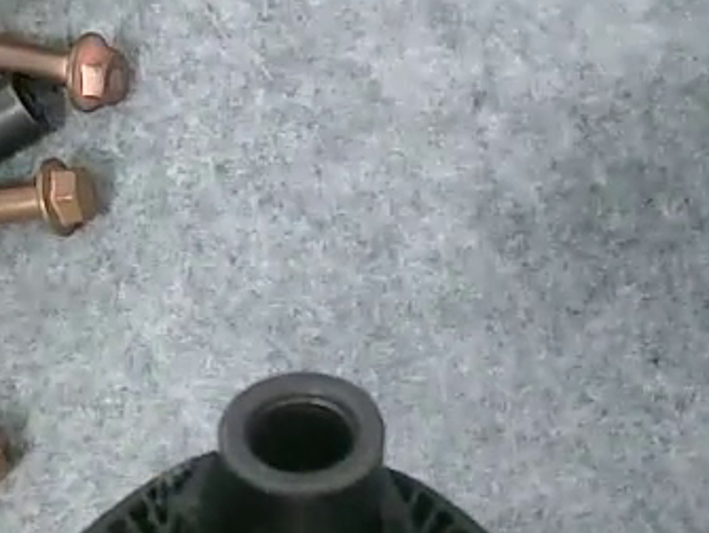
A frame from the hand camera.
From where the picture was taken, the spot at 229,237 is about 260 millimeters away.
The spot at 87,132 sits 267 millimeters from the camera.
The 3D distance between the spot at 680,451 and the spot at 229,237 comes to 131 millimeters.
